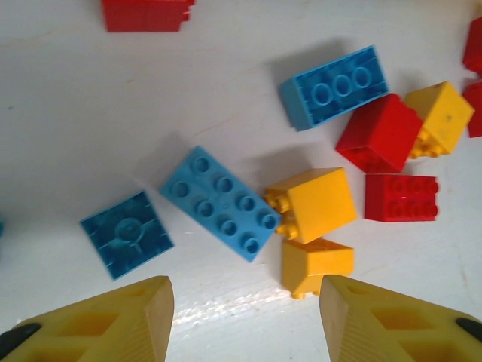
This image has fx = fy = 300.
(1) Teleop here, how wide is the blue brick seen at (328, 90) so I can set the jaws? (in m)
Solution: 0.031
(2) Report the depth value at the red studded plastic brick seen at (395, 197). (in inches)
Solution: 7.7
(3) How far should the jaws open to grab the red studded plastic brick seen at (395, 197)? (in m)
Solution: 0.030
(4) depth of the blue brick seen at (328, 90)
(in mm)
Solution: 175
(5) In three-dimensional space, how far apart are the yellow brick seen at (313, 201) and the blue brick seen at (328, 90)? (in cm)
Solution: 6.7
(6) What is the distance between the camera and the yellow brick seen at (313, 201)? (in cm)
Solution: 16.1
